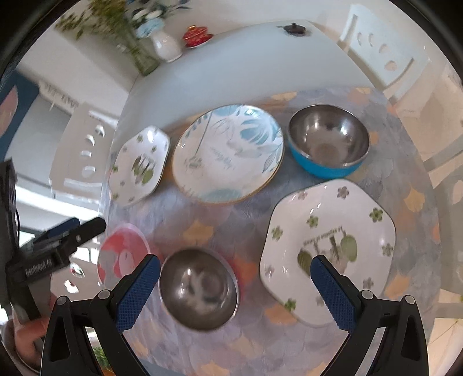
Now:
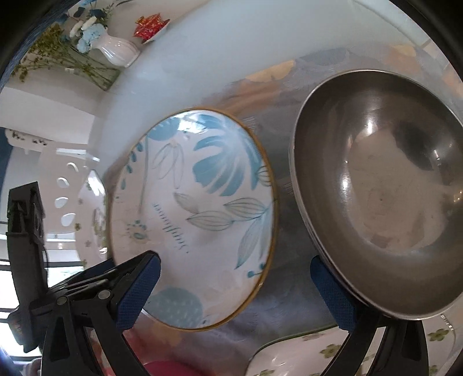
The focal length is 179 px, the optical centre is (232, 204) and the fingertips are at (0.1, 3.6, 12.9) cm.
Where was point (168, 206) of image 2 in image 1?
[222, 148]
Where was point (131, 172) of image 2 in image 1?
[194, 130]
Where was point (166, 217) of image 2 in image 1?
[220, 154]
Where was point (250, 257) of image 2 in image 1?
[270, 166]
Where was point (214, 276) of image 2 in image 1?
[249, 177]
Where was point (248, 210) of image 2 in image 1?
[270, 149]
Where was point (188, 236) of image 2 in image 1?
[234, 161]
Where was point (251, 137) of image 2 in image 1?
[276, 120]
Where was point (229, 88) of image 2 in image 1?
[262, 100]
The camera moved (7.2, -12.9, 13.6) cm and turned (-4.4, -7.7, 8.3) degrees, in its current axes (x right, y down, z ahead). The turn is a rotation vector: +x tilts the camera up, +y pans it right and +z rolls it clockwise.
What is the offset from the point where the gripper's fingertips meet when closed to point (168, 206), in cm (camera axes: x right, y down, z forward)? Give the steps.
Match in image 1: (222, 148)
Lens distortion: small
With the camera's turn undone = (222, 148) rotated by (4.4, 7.7, -8.3) degrees = (237, 133)
Parallax in y = 133 − 206 = -73 px
Pixels from centre = 133 − 204 = -71 px
Depth = (focal length × move down − pixels from centre × move ahead) / parallax = (179 × (-12.9) − (-71) × 13.6) / (-73) = (-2309.1 − (-965.6)) / (-73) = -1343.5 / (-73) = 18.4 cm
Right of the camera ≈ -6.9 cm
Down from the camera ≈ 0.2 cm
From the fingertips = (right, down, depth) − fingertips = (-6.9, 0.2, 18.4) − (0.1, 3.6, 12.9) = (-7.0, -3.4, 5.5) cm
Between the fingers? no
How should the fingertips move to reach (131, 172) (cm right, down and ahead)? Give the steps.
Match in image 1: (194, 130)
Lens distortion: too large to triangulate
Depth by eye ≈ 19.8 cm
Right of the camera ≈ -12.8 cm
Down from the camera ≈ -4.1 cm
From the fingertips = (right, down, depth) − fingertips = (-12.8, -4.1, 19.8) − (0.1, 3.6, 12.9) = (-12.9, -7.7, 6.9) cm
Between the fingers? no
